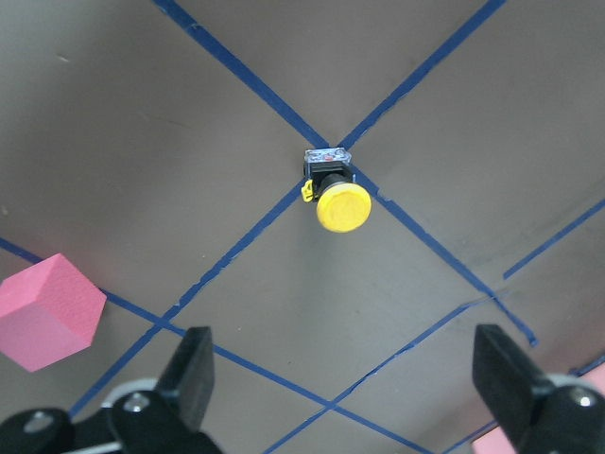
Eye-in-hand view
the point at [398, 117] vs the point at [506, 369] closest - the point at [506, 369]
the point at [319, 385] camera range - 52.3 cm
the point at [579, 430] distance from lens - 8.7 cm
the point at [442, 269] depth estimate - 45.1 cm
